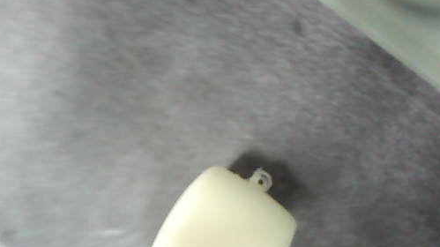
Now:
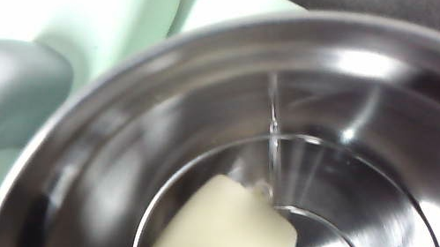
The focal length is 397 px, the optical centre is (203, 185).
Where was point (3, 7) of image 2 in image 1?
out of view
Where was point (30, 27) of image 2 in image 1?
out of view
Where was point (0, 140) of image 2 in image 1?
out of view
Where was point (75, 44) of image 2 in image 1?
out of view
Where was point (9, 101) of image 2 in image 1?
out of view
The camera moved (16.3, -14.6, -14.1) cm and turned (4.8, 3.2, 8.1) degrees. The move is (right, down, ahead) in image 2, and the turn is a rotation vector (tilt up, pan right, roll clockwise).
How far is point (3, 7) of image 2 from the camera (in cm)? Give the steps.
In image 1: out of view, so can't triangulate
Depth by eye: about 14.4 cm
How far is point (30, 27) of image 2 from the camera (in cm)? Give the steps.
In image 1: out of view, so can't triangulate
Depth by eye: about 14.4 cm
